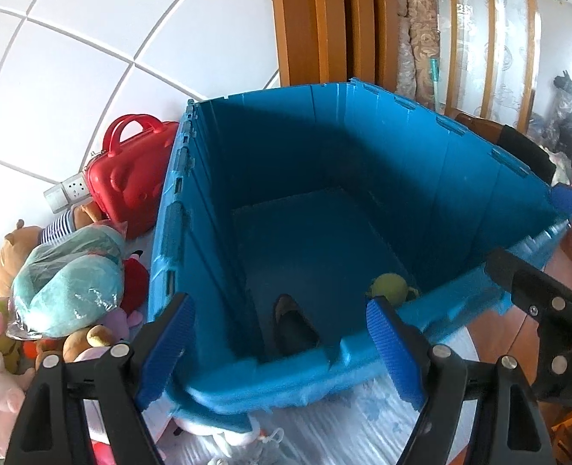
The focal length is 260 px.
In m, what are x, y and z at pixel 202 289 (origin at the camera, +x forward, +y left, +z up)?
(0.181, 0.060, -0.041)

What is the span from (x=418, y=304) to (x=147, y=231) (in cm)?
66.3

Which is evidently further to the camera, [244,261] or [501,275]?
[244,261]

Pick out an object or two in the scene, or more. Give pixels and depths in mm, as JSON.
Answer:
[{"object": "big blue plastic crate", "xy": [322, 160], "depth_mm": 667}, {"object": "rolled rug", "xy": [420, 28], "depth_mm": 748}, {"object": "yellow-green plush toy", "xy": [390, 287], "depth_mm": 422}, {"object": "red toy case", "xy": [129, 173], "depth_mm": 517}]

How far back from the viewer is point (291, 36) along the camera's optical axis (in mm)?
612

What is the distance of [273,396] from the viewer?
0.108 meters

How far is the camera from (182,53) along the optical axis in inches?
22.90

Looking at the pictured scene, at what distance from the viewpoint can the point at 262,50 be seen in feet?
2.258

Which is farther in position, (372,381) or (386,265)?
(386,265)

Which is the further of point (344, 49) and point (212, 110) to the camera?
point (344, 49)

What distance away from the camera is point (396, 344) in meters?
0.081

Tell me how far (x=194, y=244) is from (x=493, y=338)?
1.606ft

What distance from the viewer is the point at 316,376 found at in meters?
0.109

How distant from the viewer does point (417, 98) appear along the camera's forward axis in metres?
0.963

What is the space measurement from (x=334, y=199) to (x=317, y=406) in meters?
0.502

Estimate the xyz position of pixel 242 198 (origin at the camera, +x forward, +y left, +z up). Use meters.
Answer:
(0.671, 0.112, 0.088)

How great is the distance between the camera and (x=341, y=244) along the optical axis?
1.842ft

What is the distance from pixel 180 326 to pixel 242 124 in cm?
54.4
